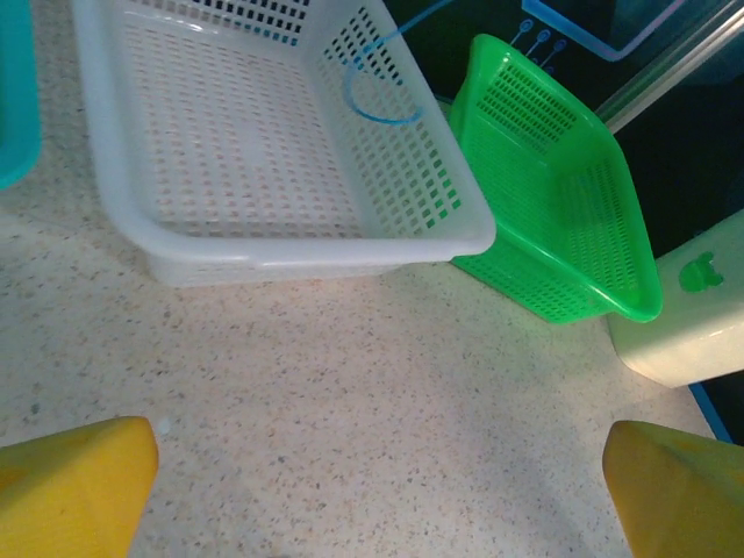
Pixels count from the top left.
How far are the fingers' ends from the white basket near (238, 169)? I need it in cm. Just the number.
Answer: 32.6
How far does the hand need to go straight ahead to be even with the teal basket near (19, 95)? I need it in cm. Just the number.
Answer: 14.3
Is the teal basket near (19, 95) found on the right side of the jaws from the camera's view? (Y/N)
Answer: N.
Measure how far the teal basket near (19, 95) sits above or below the gripper's centerline in the wrist view. I need it in cm. Just the number. Count down as positive.
Answer: -5.5
